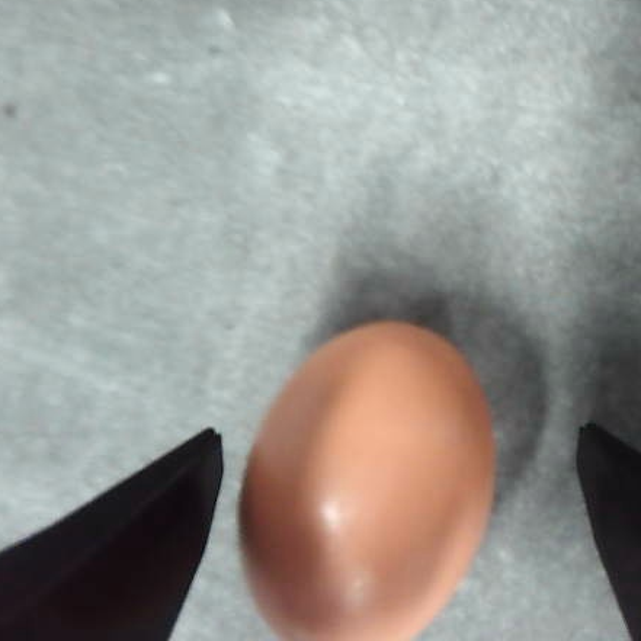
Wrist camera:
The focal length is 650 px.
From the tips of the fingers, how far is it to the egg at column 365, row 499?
Looks like 0.023 m.
